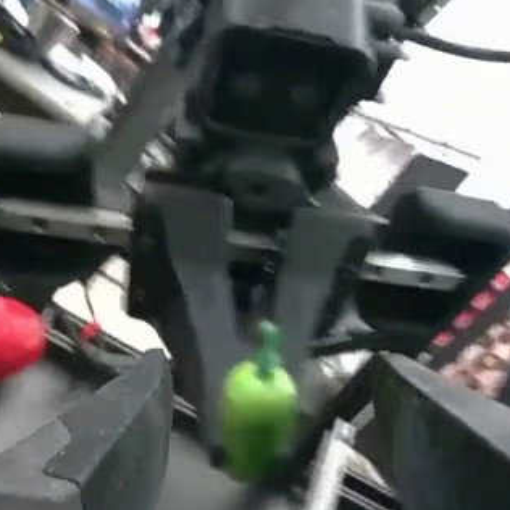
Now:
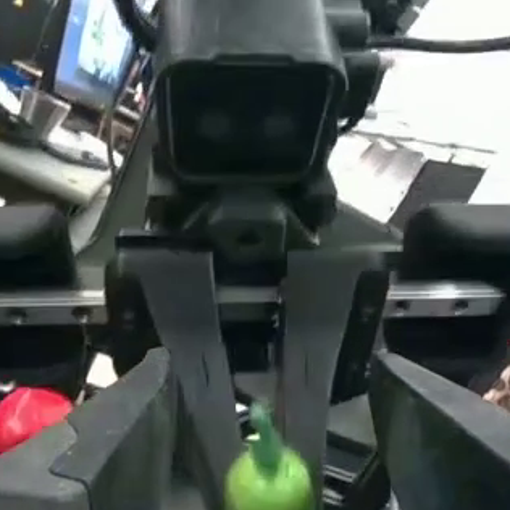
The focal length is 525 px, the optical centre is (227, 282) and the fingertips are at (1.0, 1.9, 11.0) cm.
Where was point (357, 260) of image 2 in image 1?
[353, 225]
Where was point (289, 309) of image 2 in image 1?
[287, 257]
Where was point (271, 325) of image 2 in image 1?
[265, 269]
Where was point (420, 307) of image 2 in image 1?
[391, 275]
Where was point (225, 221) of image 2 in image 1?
[245, 172]
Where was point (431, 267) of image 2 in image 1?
[409, 242]
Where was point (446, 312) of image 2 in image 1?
[413, 282]
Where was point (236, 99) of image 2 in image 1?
[272, 65]
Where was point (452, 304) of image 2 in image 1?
[420, 276]
